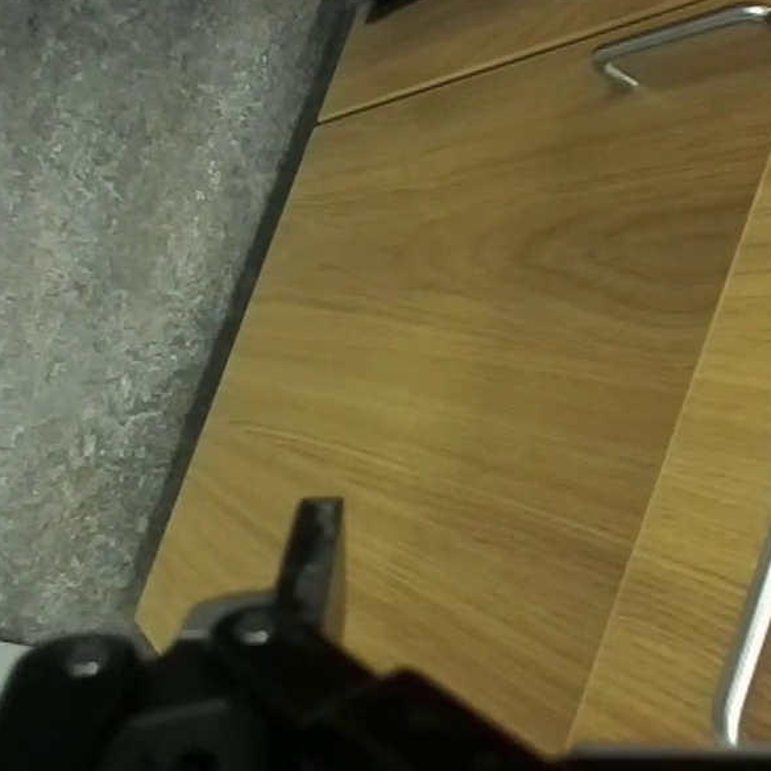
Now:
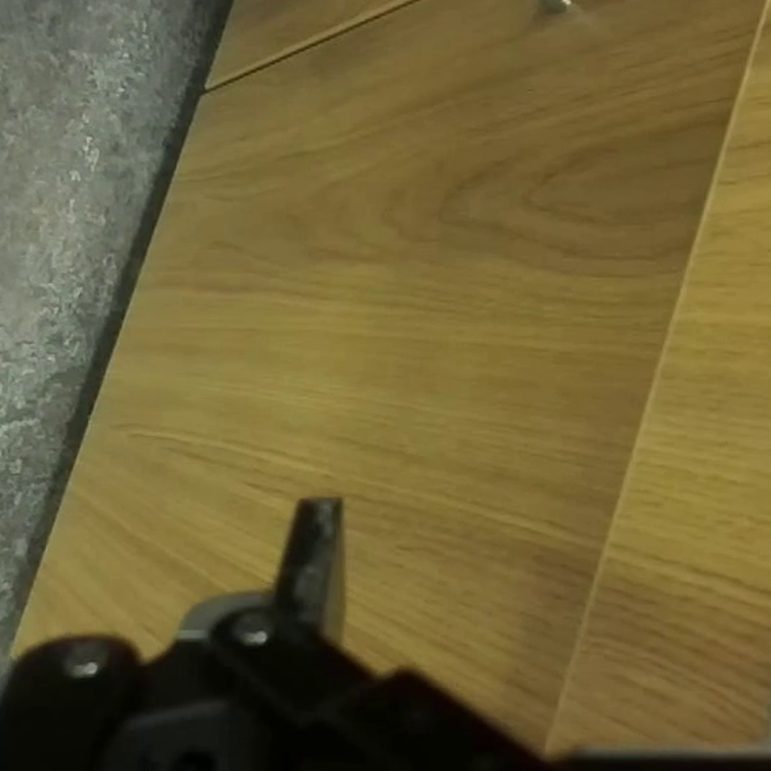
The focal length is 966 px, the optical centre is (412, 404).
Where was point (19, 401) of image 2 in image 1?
[145, 395]
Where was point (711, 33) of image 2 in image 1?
[747, 131]
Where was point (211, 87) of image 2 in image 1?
[323, 120]
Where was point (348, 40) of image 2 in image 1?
[448, 94]
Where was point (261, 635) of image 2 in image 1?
on the gripper
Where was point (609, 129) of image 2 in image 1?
[662, 203]
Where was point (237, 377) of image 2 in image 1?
[343, 387]
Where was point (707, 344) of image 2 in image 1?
[715, 398]
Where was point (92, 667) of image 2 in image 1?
on the gripper
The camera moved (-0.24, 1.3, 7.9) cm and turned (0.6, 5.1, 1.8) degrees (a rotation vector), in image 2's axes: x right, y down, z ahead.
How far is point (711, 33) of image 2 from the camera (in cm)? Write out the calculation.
Match in image 1: (747, 131)
Lens distortion: small
With the camera's turn undone = (747, 131) rotated by (-0.6, -5.1, -1.8) degrees = (644, 140)
Shift in y = 140 - 33 = 107 px
Pixels from centre = 140 - 404 = -264 px
Depth = (focal length · move down - pixels from centre · move ahead) / shift = (966 · 1.3 - (-264) · 7.9) / 107 = (1255.8 - (-2085.6)) / 107 = 3341.4 / 107 = 31.2 cm
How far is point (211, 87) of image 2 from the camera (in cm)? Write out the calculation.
Match in image 1: (323, 120)
Lens distortion: small
With the camera's turn undone = (323, 120) rotated by (-0.6, -5.1, -1.8) degrees = (227, 132)
Shift in y = 132 - 87 = 45 px
Pixels from centre = 132 - 404 = -272 px
Depth = (focal length · move down - pixels from centre · move ahead) / shift = (966 · 1.3 - (-272) · 7.9) / 45 = (1255.8 - (-2148.8)) / 45 = 3404.6 / 45 = 75.7 cm
